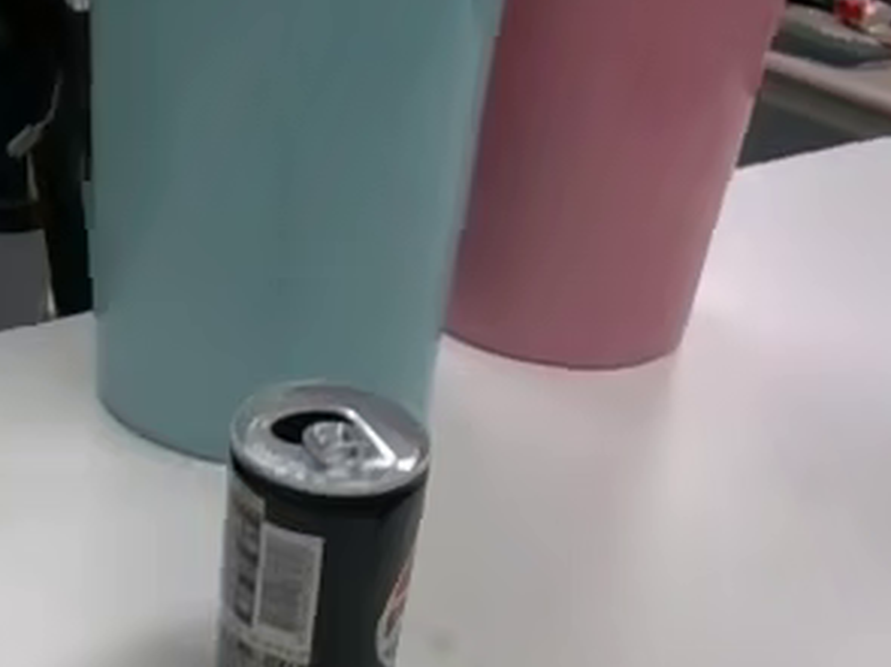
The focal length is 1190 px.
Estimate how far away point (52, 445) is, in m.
0.480
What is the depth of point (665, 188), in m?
0.536
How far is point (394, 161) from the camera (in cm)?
41.7
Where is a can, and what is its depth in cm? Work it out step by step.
Location: (324, 580)
Opposite edges: (221, 579), (405, 593)
Apparent span = √((405 - 221)² + (593 - 579)²) = 185 px
True span ≈ 4.9 cm
Depth = focal length · true span / apparent span = 1190 · 4.9 / 185 = 31.5 cm
